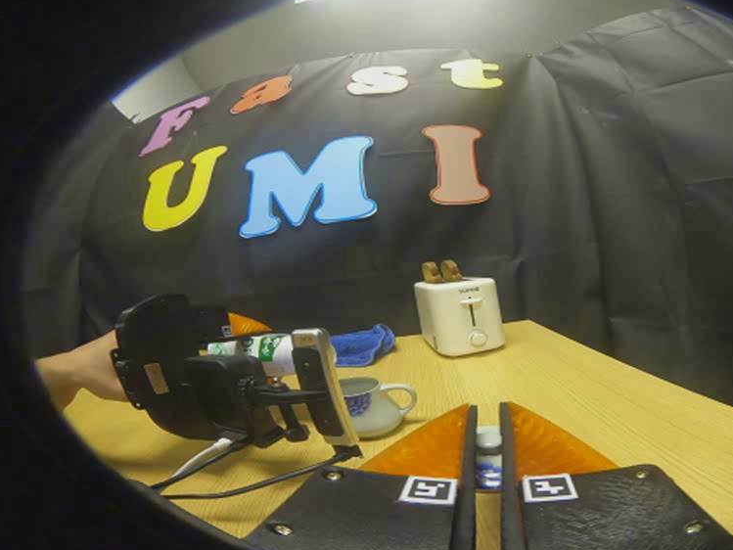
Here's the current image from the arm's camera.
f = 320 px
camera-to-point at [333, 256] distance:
78.0 centimeters
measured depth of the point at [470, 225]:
77.1 centimeters
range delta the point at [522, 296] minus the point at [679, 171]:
42.2 centimeters
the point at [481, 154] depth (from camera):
77.5 centimeters
